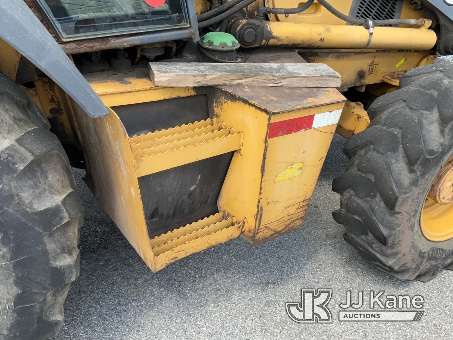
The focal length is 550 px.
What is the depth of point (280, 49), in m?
2.34
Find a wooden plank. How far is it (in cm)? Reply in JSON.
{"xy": [244, 74], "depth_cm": 195.6}
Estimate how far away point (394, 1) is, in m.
2.68
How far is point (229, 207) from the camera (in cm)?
214.2
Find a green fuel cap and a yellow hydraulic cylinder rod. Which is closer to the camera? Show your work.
Green fuel cap: pixel (219, 46), depth ~ 205.5 cm
Yellow hydraulic cylinder rod: pixel (331, 35), depth ~ 237.5 cm
Depths: 205.5 < 237.5
Closer: green fuel cap
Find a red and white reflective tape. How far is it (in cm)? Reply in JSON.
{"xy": [304, 123], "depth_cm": 192.0}
